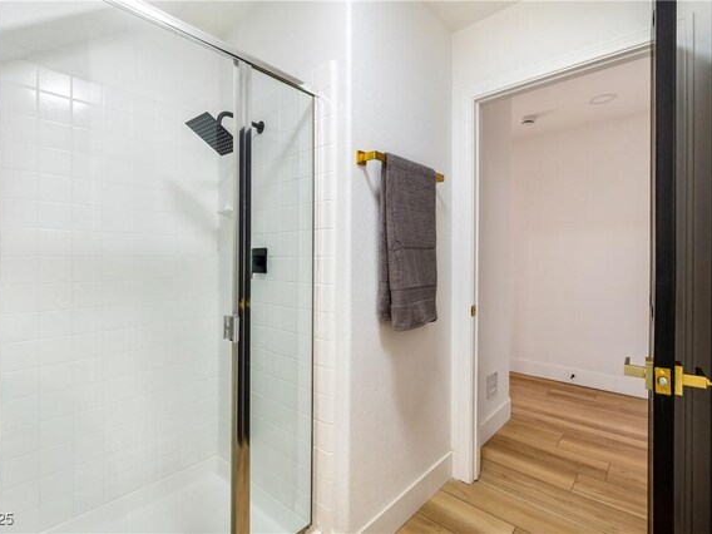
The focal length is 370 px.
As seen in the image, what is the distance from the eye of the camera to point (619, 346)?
329 centimetres

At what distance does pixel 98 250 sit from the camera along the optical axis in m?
1.57

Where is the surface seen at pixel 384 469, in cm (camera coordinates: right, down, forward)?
(12, 86, 157)

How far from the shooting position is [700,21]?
39.1 inches

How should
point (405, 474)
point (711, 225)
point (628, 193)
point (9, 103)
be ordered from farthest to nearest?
point (628, 193), point (405, 474), point (9, 103), point (711, 225)

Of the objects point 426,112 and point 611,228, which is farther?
point 611,228

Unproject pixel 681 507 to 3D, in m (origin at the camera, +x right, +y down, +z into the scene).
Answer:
(0.80, 0.59, 0.93)

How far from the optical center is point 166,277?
1792 millimetres

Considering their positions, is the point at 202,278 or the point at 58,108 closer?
the point at 58,108

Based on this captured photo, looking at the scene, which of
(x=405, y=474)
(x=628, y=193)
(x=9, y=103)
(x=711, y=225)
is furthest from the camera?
(x=628, y=193)

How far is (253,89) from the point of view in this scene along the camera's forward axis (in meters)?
1.33

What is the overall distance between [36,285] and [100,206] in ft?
1.32

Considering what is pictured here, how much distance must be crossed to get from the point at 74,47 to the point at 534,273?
12.8ft

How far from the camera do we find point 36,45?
1.37 m

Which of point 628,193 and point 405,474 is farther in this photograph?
point 628,193

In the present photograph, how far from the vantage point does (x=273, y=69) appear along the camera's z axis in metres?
1.34

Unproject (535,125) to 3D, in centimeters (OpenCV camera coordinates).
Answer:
(163, -129, 340)

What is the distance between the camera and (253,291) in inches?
54.4

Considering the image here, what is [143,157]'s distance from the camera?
169 centimetres

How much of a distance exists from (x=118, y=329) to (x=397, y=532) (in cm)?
155

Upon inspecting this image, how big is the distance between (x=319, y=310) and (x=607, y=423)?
2.50 meters

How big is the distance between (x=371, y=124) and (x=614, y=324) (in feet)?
10.1

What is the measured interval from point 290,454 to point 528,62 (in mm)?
2062
